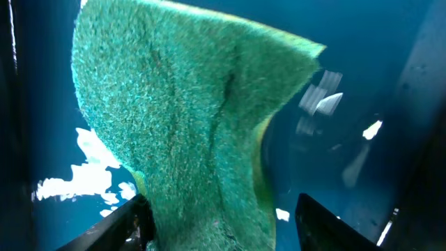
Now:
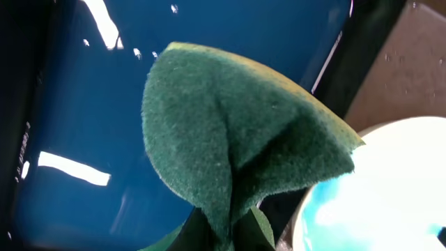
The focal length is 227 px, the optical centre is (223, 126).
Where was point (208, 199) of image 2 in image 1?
moved
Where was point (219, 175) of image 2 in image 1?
moved
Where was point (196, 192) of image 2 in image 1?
moved
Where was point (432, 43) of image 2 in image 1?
out of view
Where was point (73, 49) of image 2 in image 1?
[53, 122]
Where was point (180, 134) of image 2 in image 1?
moved
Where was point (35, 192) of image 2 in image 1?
out of view
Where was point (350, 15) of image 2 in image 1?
out of view
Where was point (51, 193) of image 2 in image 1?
out of view
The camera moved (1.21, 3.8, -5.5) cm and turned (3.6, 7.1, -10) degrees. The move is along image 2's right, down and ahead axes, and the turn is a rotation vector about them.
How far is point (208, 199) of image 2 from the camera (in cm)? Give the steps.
Same point in image 1: it moved, so can't triangulate
Depth ≈ 7.6 cm
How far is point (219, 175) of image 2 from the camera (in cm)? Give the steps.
Same point in image 1: it moved, so can't triangulate
Depth ≈ 7.7 cm
